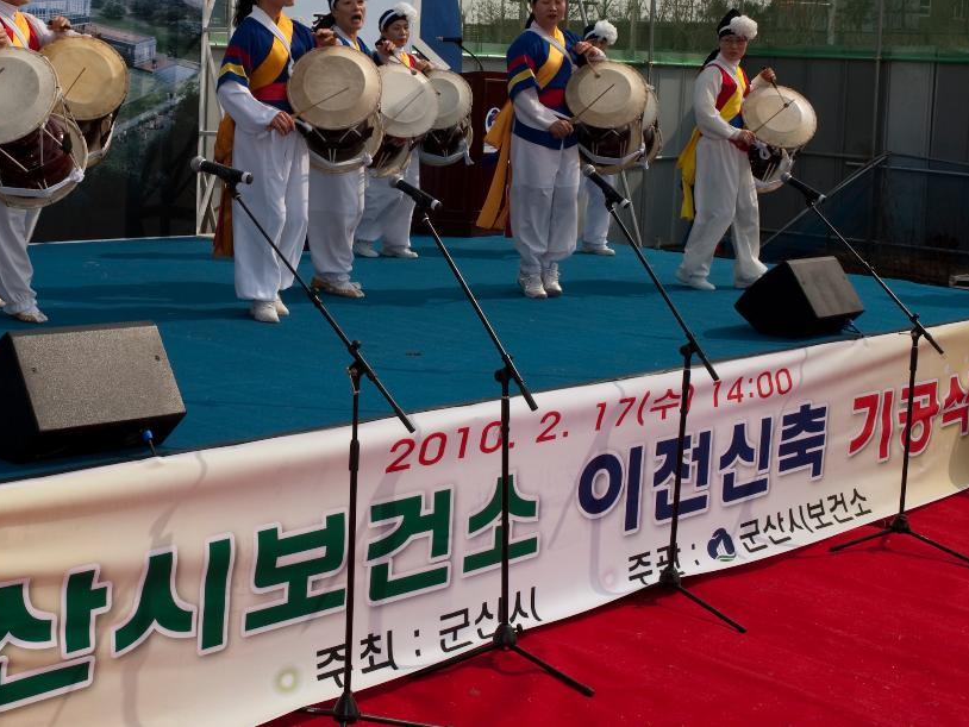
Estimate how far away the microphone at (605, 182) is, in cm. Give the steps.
Edges: (604, 168), (604, 210)
Actual span across the line of sight ≈ 14.4 cm
Apparent span = 210 - 168 = 42 px
Focal length ≈ 1430 px
Depth = focal length × actual span / apparent span = 1430 × 14.4 / 42 = 490.3 cm
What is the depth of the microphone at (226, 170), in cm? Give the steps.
Edges: (192, 160), (252, 183)
Actual span across the line of sight ≈ 18.5 cm
Apparent span = √((252 - 192)² + (183 - 160)²) = 64 px
Depth = focal length × actual span / apparent span = 1430 × 18.5 / 64 = 413.4 cm
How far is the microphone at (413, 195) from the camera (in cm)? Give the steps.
Edges: (391, 181), (439, 210)
Actual span across the line of sight ≈ 15.8 cm
Apparent span = √((439 - 391)² + (210 - 181)²) = 56 px
Depth = focal length × actual span / apparent span = 1430 × 15.8 / 56 = 403.5 cm
